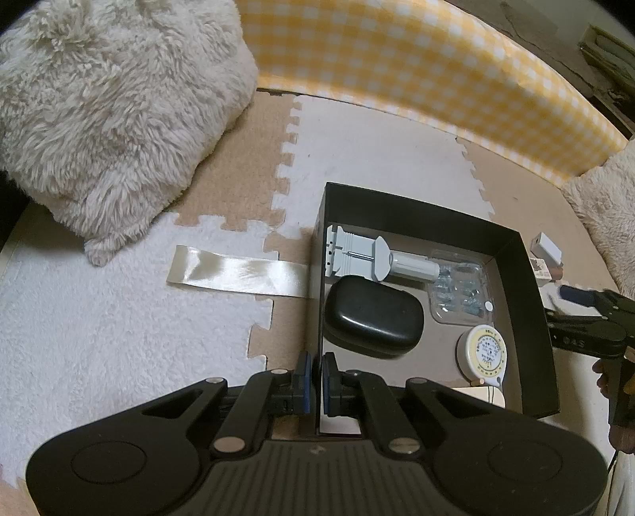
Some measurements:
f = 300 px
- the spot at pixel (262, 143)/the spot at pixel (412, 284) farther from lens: the spot at pixel (262, 143)
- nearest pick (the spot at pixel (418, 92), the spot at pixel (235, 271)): the spot at pixel (235, 271)
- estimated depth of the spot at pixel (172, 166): 8.6 in
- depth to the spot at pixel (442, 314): 10.0 in
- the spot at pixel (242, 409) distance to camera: 2.9 in
